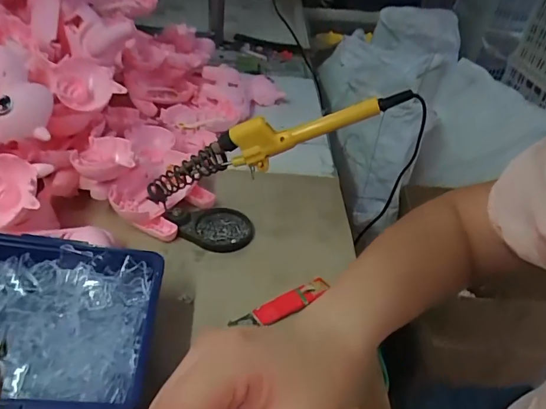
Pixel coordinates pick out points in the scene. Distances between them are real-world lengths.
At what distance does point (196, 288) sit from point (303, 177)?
0.235 m

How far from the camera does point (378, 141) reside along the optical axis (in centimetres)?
81.8

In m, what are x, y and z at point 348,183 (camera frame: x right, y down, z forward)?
(0.157, -0.043, 0.865)

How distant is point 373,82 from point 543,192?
2.618 feet

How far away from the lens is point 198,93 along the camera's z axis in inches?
27.00

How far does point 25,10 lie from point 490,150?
983 millimetres

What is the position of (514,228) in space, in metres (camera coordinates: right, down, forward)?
(0.169, 0.017, 0.292)

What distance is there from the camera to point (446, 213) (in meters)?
0.356

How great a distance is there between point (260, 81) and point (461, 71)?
61.6 cm

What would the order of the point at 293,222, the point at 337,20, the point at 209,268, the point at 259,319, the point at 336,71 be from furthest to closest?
the point at 337,20 > the point at 336,71 > the point at 293,222 > the point at 209,268 > the point at 259,319

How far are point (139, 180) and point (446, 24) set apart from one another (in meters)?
1.094

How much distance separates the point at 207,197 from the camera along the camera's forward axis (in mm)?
508

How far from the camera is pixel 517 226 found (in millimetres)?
289

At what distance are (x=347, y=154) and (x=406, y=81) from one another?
16.07 inches

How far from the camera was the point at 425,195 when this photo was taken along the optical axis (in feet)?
3.288

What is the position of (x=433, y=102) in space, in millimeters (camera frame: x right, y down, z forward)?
(404, -256, 1047)

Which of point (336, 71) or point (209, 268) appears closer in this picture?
point (209, 268)

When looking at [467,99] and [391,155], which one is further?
[467,99]

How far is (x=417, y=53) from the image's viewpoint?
45.22 inches

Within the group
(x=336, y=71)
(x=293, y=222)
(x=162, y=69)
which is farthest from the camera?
(x=336, y=71)

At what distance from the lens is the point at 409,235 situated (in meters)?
0.339

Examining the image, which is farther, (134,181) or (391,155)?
(391,155)

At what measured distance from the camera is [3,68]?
41.3 cm
